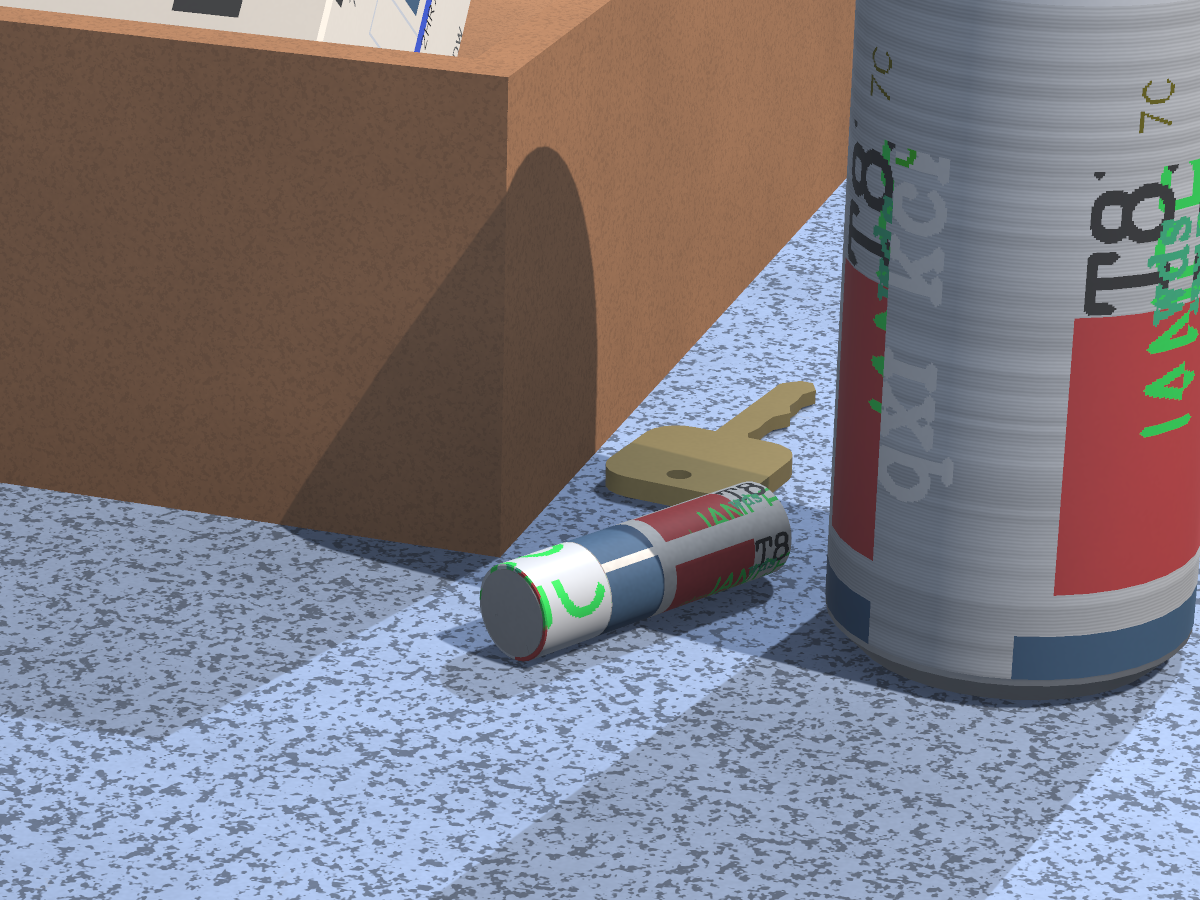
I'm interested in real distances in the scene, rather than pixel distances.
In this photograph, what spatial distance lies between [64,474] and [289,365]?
0.04 meters

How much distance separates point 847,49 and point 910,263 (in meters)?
0.24

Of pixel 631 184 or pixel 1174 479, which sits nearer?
pixel 1174 479

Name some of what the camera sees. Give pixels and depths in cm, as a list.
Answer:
- battery (634,570): 53.5 cm

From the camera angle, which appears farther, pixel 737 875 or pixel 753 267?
pixel 753 267

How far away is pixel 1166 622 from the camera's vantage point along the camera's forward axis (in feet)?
1.72

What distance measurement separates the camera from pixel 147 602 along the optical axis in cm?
54.7

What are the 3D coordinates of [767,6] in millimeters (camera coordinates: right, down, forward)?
(30, -80, 675)

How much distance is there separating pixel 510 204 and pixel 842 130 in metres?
0.21

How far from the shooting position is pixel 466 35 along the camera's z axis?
839 mm

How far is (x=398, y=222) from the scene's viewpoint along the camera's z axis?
55.3 cm

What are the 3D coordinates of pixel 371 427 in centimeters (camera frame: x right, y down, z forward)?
(-3.4, -0.3, 56.6)

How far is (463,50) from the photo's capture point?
0.83 m

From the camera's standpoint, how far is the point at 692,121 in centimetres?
63.7

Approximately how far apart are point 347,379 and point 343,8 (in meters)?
0.08

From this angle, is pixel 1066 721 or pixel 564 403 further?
pixel 564 403

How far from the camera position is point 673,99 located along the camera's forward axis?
0.62 metres

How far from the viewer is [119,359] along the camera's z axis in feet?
1.89
